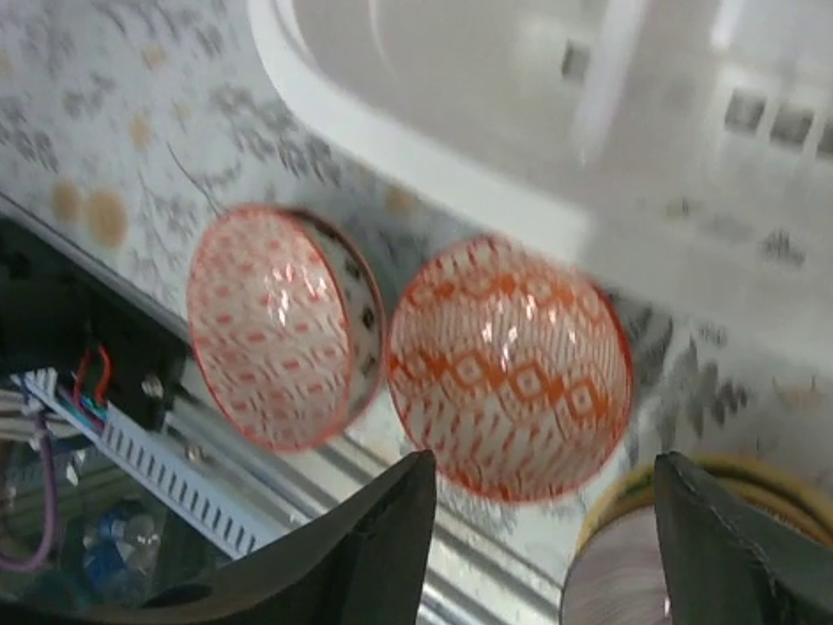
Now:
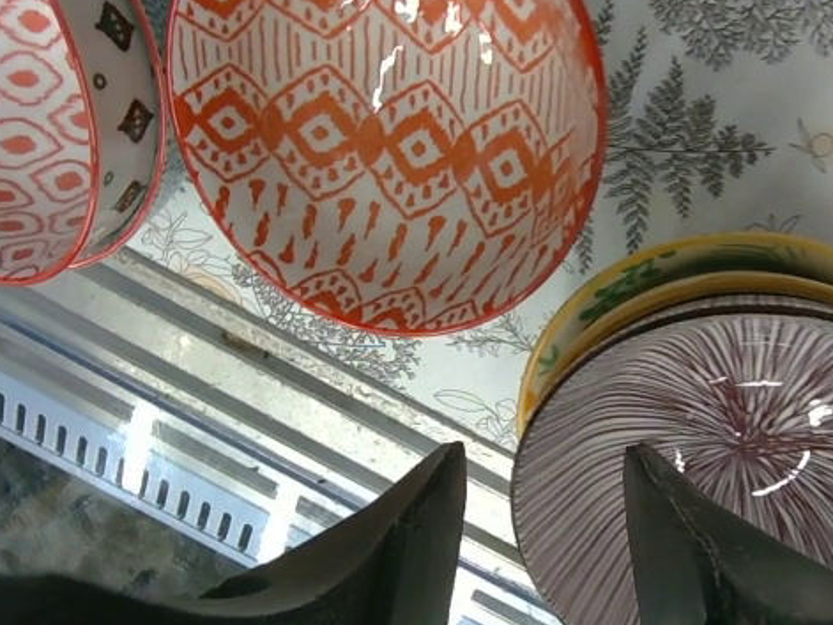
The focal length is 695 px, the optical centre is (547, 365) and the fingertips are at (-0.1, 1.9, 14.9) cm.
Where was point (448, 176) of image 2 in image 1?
[544, 400]
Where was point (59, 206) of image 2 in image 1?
[308, 404]
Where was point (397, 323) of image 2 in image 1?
[502, 493]
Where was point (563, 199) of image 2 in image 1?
[610, 424]
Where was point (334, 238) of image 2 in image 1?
[469, 435]
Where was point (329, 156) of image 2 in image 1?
[472, 384]
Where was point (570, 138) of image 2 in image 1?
[617, 388]
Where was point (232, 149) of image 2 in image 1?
[415, 380]
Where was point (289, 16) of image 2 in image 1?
[458, 307]
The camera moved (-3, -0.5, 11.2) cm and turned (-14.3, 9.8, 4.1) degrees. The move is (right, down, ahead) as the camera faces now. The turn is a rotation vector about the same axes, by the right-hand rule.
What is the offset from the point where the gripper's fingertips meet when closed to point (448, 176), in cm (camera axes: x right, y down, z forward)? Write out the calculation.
In image 1: (544, 400)
Lens distortion: small
With the camera's turn undone = (544, 400) rotated by (14.3, -9.8, -4.1) degrees = (418, 228)
Parallax in y = 228 - 176 = 52 px
Pixels from centre = 228 - 365 = -137 px
Depth = (focal length * move down - pixels from centre * move ahead) / parallax = (695 * (-0.5) - (-137) * 11.2) / 52 = (-347.5 - (-1534.4)) / 52 = 1186.9 / 52 = 22.8 cm
Right of the camera = (x - centre x) * depth / focal length = (448 - 547) * 22.8 / 695 = -3.2 cm
Down from the camera = (y - centre y) * depth / focal length = (176 - 365) * 22.8 / 695 = -6.2 cm
Offset = (right, down, depth) - fingertips = (-3.2, -6.2, 22.8) - (-0.1, 1.9, 14.9) = (-3.1, -8.1, 7.9) cm
Between the fingers? no
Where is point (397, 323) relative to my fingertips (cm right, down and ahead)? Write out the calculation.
In image 1: (502, 493)
Lens distortion: small, but the point shifts too little to triangulate reliably
Depth by eye ~ 19.7 cm
Right of the camera = (x - centre x) * depth / focal length = (397 - 547) * 19.7 / 695 = -4.3 cm
Down from the camera = (y - centre y) * depth / focal length = (323 - 365) * 19.7 / 695 = -1.2 cm
Offset = (right, down, depth) - fingertips = (-4.3, -1.2, 19.7) - (-0.1, 1.9, 14.9) = (-4.2, -3.1, 4.8) cm
Between the fingers? no
